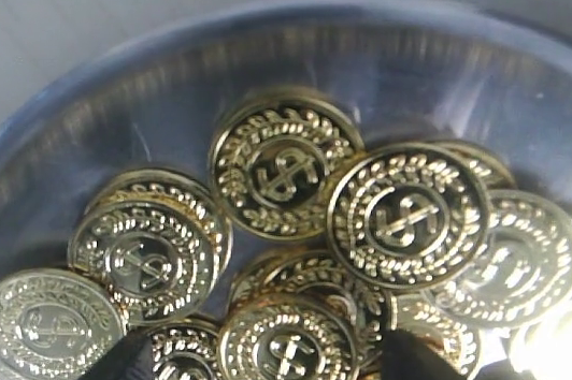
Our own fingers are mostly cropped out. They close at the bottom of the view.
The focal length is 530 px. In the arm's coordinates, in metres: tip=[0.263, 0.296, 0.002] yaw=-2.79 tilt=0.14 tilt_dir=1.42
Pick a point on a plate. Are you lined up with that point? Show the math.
Plate: at (39, 171)
Spot straight below the gripper: (270, 349)
Gap right in the image ≈ -0.053 m
Gap up in the image ≈ 0.040 m
Image right, in the arm's axes = (cos(yaw), sin(yaw)) = (cos(-2.79), sin(-2.79)) = (-0.939, -0.344)
Image up, in the arm's axes = (-sin(yaw), cos(yaw)) = (0.344, -0.939)
Move = gap right × image right + gap up × image up = -0.053 × (-0.939, -0.344) + 0.040 × (0.344, -0.939) = (0.064, -0.019) m
New position = tip + move = (0.263, 0.296) + (0.064, -0.019) = (0.327, 0.277) m
Length of the move = √(0.064² + (-0.019)²) = 0.067 m
Lined up (within 0.02 m)? 0.067 ≥ 0.02, so no
